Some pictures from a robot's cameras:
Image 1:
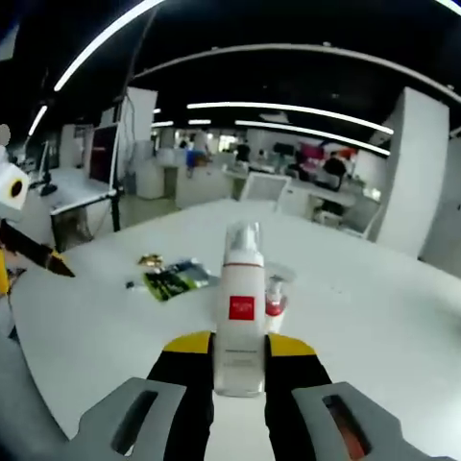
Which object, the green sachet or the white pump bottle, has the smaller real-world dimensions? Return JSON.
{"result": "white pump bottle"}
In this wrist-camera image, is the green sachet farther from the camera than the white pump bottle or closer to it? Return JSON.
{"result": "farther"}
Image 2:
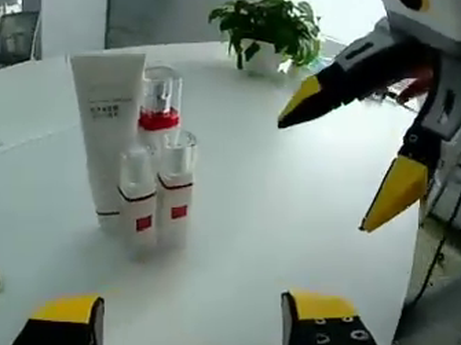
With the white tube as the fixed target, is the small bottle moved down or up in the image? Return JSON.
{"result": "up"}
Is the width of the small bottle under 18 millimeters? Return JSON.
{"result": false}
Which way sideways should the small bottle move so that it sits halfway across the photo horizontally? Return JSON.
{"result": "right"}
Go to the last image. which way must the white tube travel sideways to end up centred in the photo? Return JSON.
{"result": "right"}
